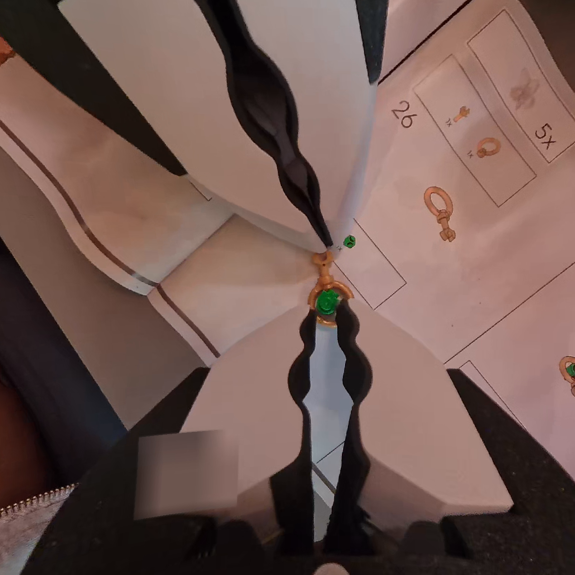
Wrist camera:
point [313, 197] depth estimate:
0.128 m
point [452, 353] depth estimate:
0.139 m
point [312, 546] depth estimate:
0.146 m
